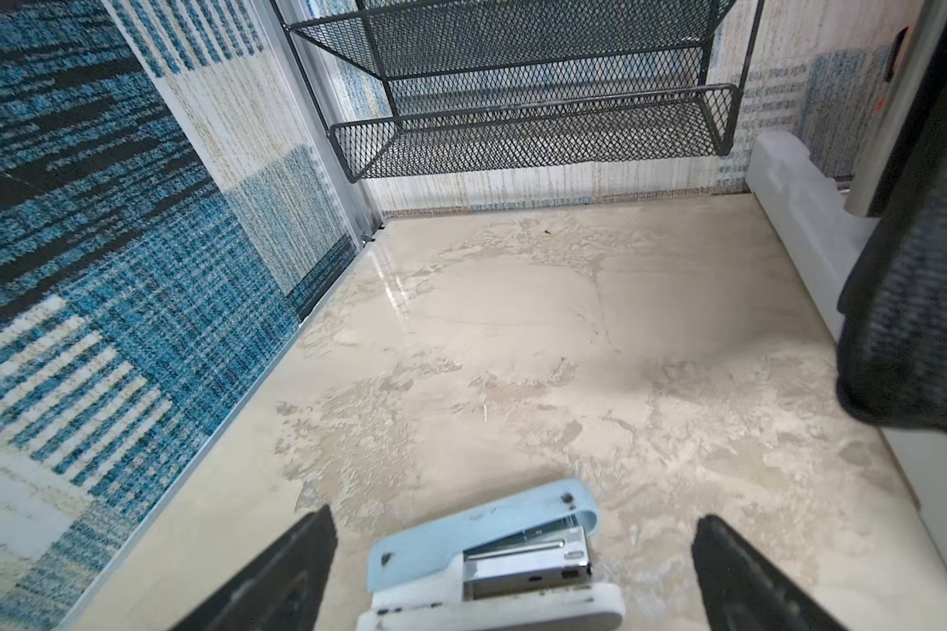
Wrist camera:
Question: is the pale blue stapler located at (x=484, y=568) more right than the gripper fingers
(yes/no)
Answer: No.

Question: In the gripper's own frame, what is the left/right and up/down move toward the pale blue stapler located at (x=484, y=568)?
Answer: Move 13 mm left and 67 mm down.

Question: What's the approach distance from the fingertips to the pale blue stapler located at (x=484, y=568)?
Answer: I'd say 33 mm.

